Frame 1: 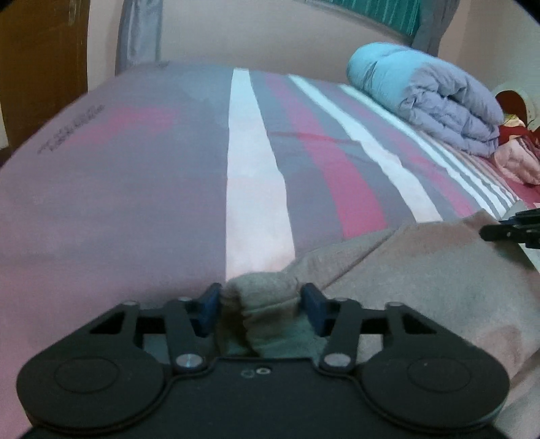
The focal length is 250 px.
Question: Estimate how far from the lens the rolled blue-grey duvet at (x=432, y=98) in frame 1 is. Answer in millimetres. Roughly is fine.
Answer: About 544 millimeters.

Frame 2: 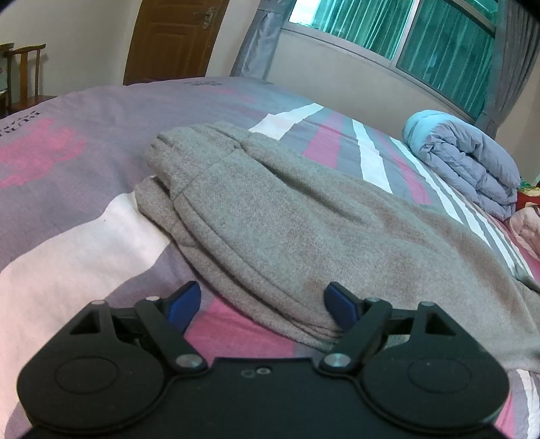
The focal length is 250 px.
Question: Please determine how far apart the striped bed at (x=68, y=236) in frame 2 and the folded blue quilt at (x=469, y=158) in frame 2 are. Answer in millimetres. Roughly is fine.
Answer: About 1108 millimeters.

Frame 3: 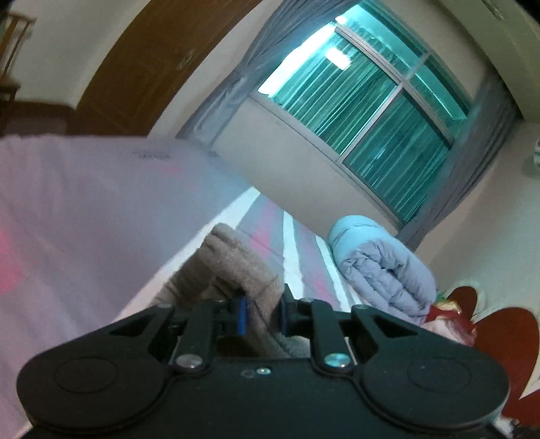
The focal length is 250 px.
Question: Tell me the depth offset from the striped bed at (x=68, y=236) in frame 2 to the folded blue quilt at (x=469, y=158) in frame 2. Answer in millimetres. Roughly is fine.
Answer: About 567 millimeters.

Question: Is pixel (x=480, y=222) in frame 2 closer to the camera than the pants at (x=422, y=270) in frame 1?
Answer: No.

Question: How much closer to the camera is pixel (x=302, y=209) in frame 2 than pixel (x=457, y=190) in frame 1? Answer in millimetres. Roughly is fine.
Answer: 163 millimeters.

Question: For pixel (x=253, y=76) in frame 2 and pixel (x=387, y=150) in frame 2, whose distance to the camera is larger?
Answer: Pixel (x=253, y=76) in frame 2.

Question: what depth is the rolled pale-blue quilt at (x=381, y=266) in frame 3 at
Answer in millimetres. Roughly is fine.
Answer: About 946 millimeters.

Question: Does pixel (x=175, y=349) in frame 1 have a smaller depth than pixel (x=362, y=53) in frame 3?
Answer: Yes.

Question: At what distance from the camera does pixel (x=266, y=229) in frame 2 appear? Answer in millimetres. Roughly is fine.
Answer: About 154 millimeters.

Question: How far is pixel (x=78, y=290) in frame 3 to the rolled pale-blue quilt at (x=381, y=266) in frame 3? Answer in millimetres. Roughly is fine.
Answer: About 1011 millimeters.

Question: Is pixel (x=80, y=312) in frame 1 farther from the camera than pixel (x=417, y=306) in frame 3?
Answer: No.

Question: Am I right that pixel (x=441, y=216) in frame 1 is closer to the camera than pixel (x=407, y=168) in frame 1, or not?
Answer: Yes.

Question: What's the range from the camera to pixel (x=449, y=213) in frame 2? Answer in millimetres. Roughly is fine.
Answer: About 412 millimeters.

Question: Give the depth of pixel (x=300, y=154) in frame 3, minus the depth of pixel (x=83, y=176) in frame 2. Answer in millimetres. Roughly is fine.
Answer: 1488 millimeters.

